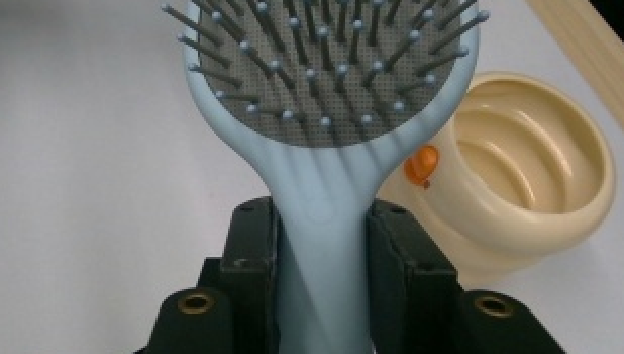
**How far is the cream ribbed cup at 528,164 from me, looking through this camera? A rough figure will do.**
27 centimeters.

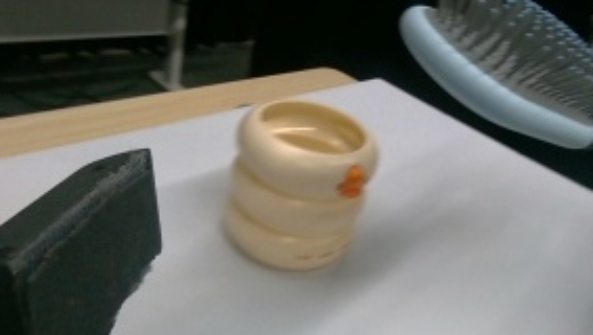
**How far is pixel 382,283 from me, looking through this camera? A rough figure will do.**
35 centimeters.

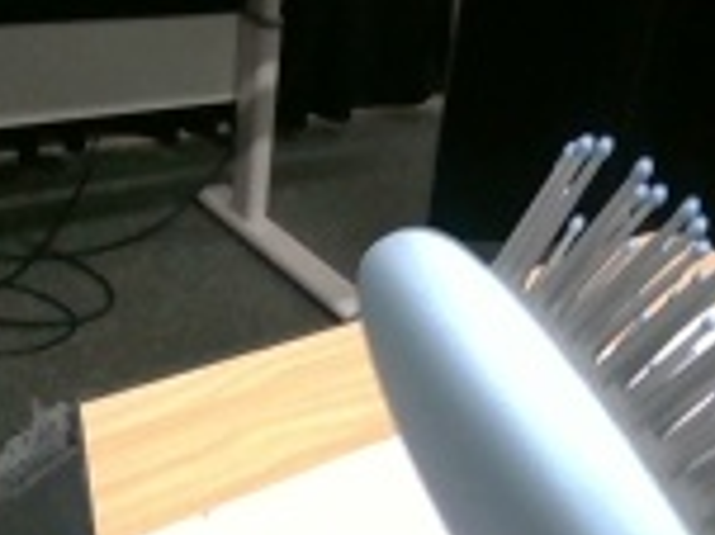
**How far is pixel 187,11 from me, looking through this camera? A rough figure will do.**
175 centimeters.

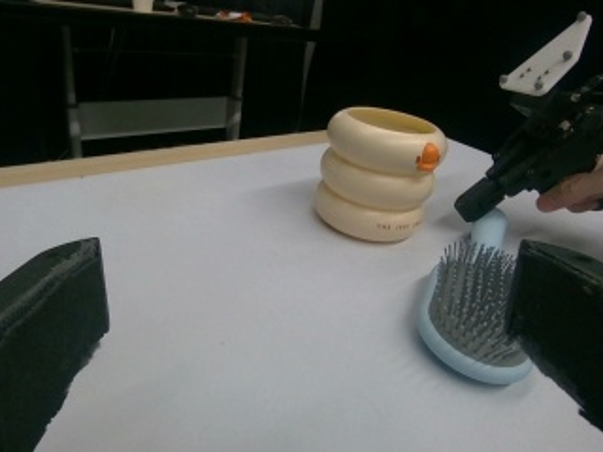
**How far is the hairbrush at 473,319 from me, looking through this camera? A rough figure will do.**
25 centimeters.

